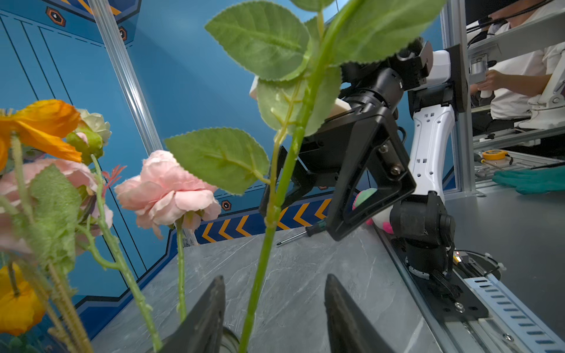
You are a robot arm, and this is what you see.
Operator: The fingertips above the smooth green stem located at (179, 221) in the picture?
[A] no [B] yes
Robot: A
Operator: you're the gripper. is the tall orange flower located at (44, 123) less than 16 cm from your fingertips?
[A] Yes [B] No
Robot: B
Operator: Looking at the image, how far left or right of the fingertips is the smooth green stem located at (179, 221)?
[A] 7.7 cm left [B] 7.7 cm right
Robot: A
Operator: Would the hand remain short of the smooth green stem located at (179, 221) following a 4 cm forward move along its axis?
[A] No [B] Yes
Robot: B
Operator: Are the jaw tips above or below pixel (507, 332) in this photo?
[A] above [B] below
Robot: A
